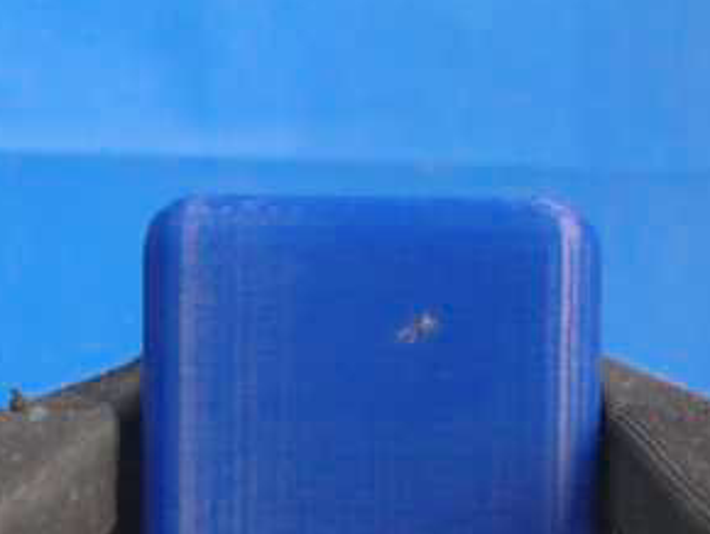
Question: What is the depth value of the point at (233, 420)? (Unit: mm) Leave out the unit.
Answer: 136

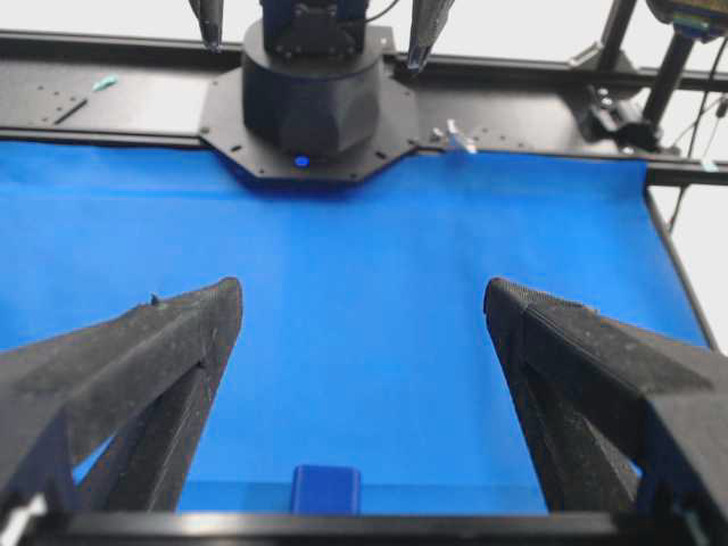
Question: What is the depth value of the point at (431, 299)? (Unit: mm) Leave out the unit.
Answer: 566

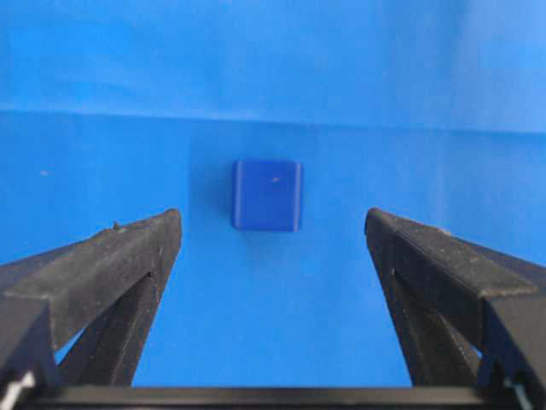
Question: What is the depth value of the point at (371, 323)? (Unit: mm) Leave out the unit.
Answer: 361

